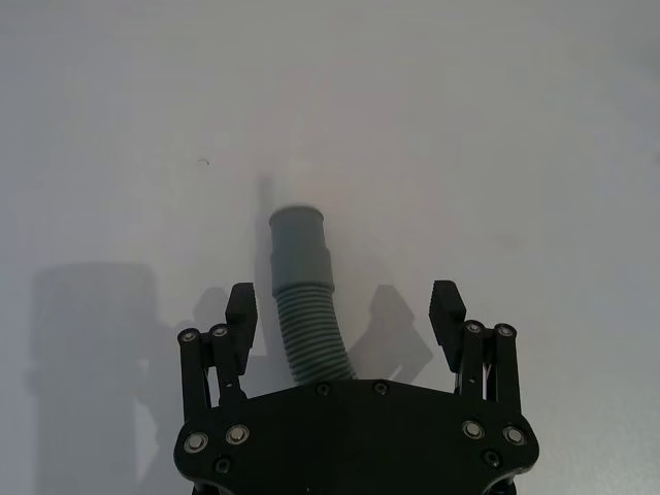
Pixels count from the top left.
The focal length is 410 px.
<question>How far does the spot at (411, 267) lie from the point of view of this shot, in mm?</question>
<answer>181 millimetres.</answer>
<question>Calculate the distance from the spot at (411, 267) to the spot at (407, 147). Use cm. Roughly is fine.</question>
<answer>6 centimetres.</answer>
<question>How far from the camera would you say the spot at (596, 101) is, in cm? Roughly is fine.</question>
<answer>20 centimetres.</answer>
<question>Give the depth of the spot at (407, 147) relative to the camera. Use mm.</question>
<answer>197 millimetres.</answer>
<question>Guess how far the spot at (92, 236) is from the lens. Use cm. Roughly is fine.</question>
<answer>20 centimetres.</answer>
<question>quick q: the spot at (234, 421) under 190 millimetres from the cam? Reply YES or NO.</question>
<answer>YES.</answer>
